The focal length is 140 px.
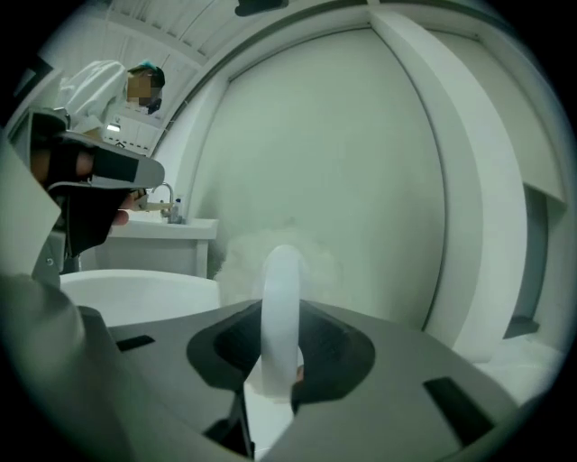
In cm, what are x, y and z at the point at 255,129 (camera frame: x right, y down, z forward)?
(-19.4, -59.1, 67.6)

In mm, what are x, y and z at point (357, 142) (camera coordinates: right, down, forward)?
(261, -337, 433)

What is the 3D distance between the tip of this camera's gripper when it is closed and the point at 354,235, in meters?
0.40

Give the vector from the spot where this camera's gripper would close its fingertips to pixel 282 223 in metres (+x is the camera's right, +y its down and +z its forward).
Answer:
(-0.019, -0.083, 0.453)

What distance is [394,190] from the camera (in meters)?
0.38

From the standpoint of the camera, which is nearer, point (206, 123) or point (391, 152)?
point (391, 152)

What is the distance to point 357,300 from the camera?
16.26 inches

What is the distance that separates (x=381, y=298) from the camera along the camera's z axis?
1.232 ft

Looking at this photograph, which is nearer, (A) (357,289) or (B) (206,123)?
(A) (357,289)

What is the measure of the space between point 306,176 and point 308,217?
168 millimetres

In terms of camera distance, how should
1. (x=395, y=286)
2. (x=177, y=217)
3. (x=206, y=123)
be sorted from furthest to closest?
1. (x=206, y=123)
2. (x=177, y=217)
3. (x=395, y=286)

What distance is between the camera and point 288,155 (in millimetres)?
570

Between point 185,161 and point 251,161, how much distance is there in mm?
701

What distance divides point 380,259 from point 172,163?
1.61 metres

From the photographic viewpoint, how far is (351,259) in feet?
1.42

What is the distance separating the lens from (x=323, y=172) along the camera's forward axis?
49.3cm

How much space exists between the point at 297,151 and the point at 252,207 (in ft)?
1.09

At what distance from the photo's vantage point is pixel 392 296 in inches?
14.17

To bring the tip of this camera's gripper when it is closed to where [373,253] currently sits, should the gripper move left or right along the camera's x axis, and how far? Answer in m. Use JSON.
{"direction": "right", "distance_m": 0.285}

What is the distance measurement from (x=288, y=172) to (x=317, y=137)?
200 millimetres

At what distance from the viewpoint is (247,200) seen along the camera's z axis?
0.66 m

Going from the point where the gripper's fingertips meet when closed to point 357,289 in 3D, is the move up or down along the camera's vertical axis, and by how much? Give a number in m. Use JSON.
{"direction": "down", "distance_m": 0.147}

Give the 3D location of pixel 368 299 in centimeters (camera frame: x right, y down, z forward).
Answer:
(27.0, 23.3, 39.6)

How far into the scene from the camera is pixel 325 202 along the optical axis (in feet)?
1.59

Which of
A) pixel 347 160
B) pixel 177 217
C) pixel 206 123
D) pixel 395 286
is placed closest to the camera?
pixel 395 286

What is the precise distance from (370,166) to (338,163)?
11.9 centimetres

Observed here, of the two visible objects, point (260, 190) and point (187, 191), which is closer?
point (260, 190)
